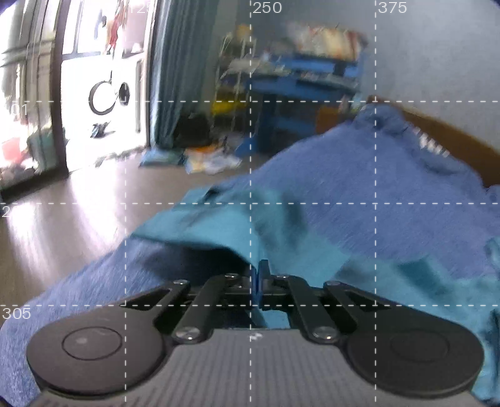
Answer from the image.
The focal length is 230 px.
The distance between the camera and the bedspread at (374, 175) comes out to 0.7 metres.
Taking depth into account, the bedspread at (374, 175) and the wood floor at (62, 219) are 1.7 metres apart.
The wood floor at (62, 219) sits 1.2 metres from the camera.
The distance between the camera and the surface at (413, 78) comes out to 1.4 metres.
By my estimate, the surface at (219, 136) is 2.3 metres from the camera.
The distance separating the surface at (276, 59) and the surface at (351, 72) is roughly 0.7 metres.
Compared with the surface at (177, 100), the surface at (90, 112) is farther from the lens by 0.5 metres.
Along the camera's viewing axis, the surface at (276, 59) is 1.8 metres out.
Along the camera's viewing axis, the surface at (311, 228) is 0.4 metres out.
